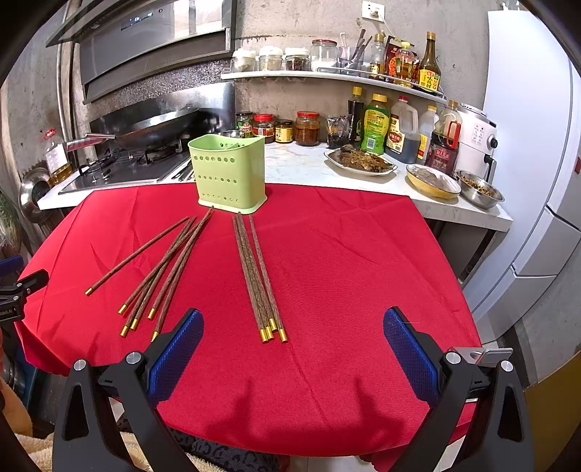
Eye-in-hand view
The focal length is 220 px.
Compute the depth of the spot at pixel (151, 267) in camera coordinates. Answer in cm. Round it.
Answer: 31 centimetres, roughly.
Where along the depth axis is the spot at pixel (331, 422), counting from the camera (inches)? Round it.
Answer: It's roughly 7 inches from the lens.
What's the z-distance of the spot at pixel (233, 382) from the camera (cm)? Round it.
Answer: About 20 centimetres.
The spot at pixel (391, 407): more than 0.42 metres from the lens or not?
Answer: No.
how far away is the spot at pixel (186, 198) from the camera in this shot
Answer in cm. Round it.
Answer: Depth: 47 centimetres.
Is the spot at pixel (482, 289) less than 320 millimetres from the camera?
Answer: No.
